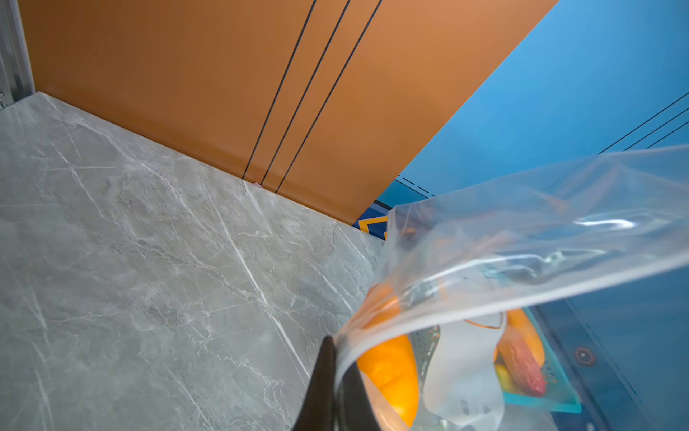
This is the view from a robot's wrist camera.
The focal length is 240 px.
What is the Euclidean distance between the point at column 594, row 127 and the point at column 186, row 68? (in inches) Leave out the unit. 28.0
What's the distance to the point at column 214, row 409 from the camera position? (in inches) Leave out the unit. 10.2
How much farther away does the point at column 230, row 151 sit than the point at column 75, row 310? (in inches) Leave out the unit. 8.3
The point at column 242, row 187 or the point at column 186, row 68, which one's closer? point at column 186, row 68
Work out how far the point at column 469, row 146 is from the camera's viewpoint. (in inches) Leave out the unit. 18.4
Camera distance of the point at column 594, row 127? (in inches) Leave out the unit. 17.7
